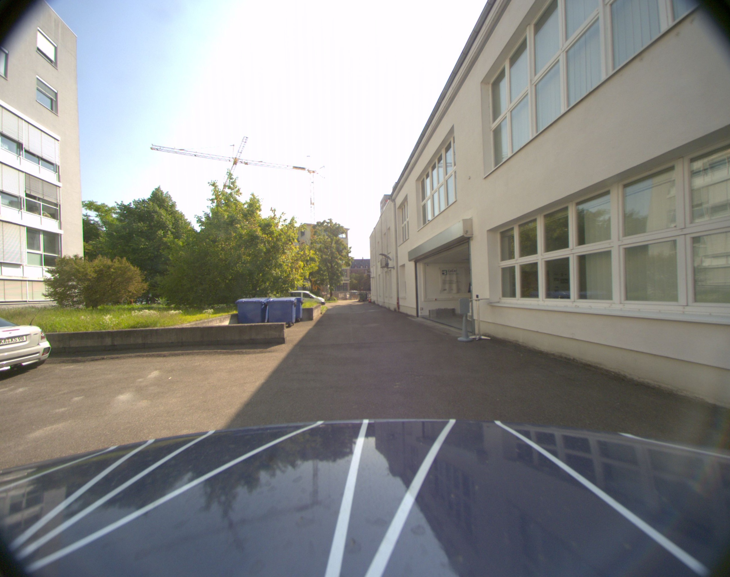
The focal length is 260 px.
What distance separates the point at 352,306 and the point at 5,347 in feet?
74.8

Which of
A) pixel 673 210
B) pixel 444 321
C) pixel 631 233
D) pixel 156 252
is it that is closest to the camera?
pixel 673 210

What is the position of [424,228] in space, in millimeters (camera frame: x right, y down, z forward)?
(2858, -3074, 12638)

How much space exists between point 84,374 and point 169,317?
9.30ft

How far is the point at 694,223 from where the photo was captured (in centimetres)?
345

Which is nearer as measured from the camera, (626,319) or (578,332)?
(626,319)

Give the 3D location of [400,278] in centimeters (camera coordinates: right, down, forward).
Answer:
(243, -93, 1856)

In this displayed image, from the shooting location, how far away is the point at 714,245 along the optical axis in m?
3.09

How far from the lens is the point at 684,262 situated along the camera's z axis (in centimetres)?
335

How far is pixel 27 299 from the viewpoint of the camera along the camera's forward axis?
14495mm

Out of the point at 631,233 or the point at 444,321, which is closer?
the point at 631,233

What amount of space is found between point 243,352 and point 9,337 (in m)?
4.23

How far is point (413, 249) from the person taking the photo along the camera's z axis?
1469 centimetres

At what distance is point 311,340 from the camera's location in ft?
29.3

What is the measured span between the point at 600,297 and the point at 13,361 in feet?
37.1

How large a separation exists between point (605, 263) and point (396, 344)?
16.6 feet

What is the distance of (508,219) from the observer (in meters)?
6.34

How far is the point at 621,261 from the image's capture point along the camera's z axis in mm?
4109

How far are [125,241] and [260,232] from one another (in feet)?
64.9

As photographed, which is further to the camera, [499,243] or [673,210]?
[499,243]

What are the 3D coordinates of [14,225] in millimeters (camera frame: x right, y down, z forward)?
(-19147, -3583, 13959)

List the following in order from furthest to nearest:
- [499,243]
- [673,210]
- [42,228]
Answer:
[42,228] > [499,243] > [673,210]

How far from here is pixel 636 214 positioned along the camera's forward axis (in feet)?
13.7
